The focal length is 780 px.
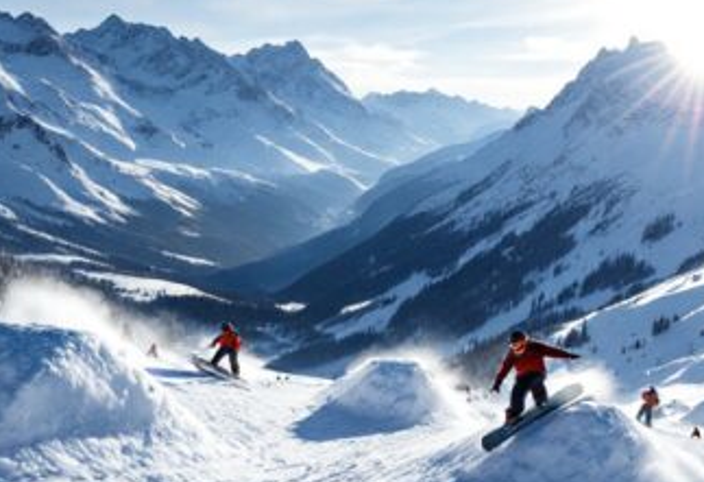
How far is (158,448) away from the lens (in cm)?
1714

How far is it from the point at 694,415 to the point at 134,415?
2088 inches

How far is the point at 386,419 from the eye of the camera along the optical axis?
76.9 feet

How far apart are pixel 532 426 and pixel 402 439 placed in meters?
5.62

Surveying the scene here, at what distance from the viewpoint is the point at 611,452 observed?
14285 millimetres

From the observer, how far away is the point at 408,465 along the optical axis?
1642 centimetres

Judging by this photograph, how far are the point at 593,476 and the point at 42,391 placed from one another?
1122 centimetres

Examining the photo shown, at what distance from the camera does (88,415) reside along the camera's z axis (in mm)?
17222

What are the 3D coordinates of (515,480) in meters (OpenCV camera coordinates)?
(3.19, 4.66, 14.35)

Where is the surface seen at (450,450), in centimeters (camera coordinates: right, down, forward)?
(220, 461, 1652)

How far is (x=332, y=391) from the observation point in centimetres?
2586

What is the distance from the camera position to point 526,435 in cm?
1514

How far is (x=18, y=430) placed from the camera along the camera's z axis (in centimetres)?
1626

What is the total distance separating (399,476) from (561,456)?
131 inches

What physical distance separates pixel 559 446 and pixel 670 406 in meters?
57.1

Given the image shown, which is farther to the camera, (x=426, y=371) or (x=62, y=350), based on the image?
(x=426, y=371)

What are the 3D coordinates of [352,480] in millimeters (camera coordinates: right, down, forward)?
(82, 4880, 15529)

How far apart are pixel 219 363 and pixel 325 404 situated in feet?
29.7

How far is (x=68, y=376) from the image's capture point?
17.4 metres
